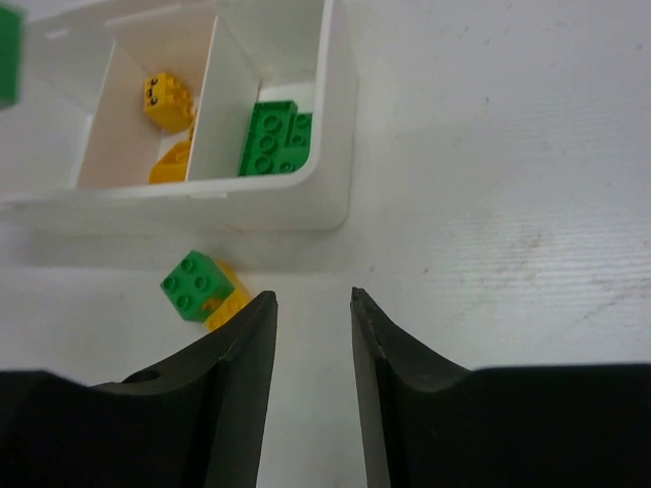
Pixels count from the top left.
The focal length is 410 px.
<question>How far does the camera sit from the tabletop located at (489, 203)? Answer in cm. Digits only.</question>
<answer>23.8</answer>
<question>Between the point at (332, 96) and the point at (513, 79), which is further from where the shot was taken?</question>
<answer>point at (513, 79)</answer>
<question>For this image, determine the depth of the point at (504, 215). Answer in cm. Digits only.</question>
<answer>23.4</answer>
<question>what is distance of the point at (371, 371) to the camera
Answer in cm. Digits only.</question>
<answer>8.2</answer>
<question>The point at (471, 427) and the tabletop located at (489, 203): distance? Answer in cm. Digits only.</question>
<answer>22.3</answer>
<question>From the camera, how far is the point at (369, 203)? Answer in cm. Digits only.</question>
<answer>26.3</answer>
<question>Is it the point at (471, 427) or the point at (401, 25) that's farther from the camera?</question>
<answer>point at (401, 25)</answer>
